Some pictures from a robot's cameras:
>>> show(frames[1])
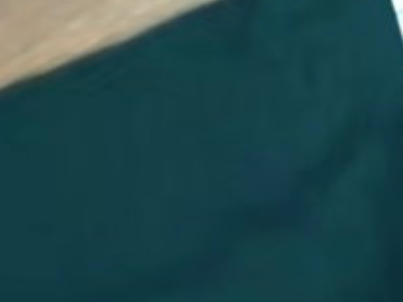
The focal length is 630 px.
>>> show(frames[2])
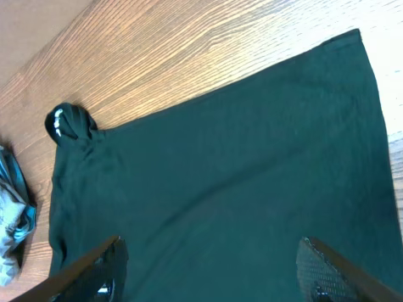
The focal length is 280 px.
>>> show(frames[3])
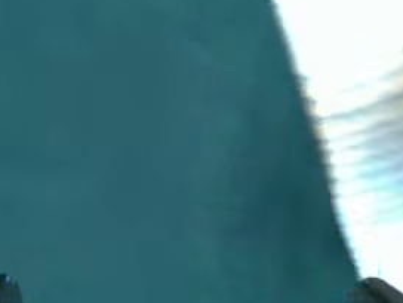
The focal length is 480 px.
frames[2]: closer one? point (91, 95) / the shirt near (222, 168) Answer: The shirt near (222, 168).
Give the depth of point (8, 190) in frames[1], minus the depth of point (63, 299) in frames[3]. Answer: 0.077 meters.
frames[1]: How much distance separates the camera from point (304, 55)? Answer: 0.280 meters.
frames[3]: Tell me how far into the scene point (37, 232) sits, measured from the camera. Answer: 0.273 meters.
